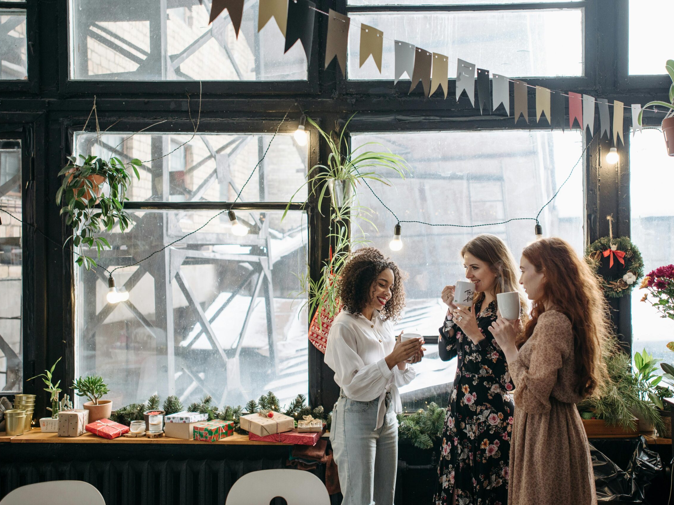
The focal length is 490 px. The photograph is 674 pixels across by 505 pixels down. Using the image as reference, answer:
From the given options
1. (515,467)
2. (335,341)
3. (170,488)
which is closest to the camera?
(515,467)

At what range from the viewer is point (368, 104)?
9.37 feet

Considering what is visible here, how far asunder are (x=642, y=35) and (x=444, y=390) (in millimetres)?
2391

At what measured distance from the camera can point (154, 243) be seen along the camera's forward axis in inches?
116

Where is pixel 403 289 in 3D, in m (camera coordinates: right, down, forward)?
(0.33, 0.18, 2.40)

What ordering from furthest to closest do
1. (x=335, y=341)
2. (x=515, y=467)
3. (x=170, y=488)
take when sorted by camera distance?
(x=170, y=488) → (x=335, y=341) → (x=515, y=467)

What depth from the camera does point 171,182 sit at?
2.92m

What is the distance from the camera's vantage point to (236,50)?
294 centimetres

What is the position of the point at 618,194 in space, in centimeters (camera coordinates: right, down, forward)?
(162, -33, 277)

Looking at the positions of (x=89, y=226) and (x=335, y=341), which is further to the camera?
(x=89, y=226)

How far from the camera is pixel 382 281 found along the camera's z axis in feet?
7.17

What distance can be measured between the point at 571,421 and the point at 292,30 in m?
1.55

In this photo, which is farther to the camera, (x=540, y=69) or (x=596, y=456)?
(x=540, y=69)

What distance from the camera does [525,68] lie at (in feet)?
9.38

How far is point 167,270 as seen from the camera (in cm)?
296

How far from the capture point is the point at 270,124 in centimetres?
288

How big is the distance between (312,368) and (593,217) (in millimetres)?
1847

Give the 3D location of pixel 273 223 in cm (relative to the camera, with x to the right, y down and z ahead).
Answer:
(-38, -17, 291)

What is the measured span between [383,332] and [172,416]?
1.29 metres

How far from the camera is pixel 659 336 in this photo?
9.25ft

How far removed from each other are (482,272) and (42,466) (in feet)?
8.30

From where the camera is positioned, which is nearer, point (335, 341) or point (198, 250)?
point (335, 341)

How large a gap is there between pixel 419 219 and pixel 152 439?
1.92 metres
